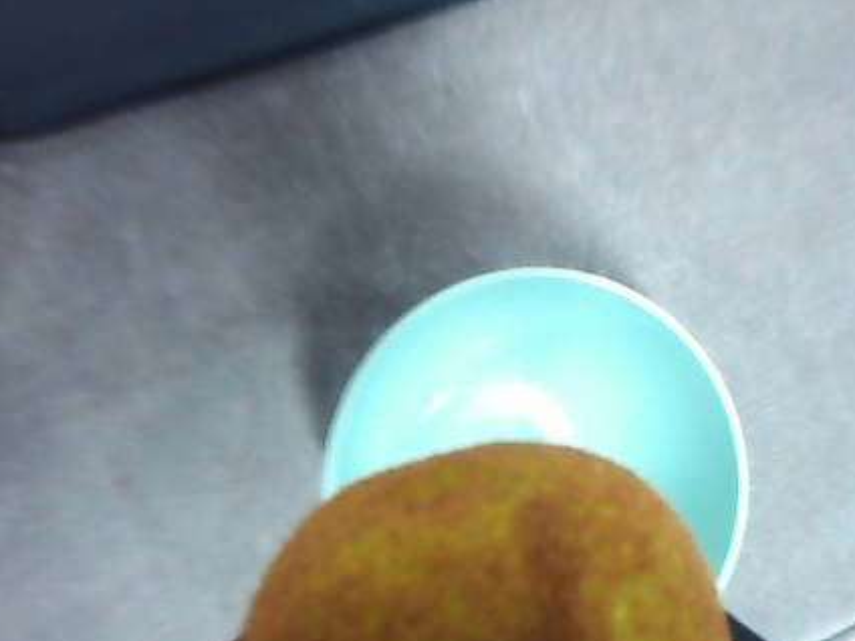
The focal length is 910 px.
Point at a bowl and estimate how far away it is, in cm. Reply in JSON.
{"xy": [519, 353], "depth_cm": 28.8}
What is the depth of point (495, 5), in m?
0.308
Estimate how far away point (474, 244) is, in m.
0.302
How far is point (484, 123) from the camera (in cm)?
30.5
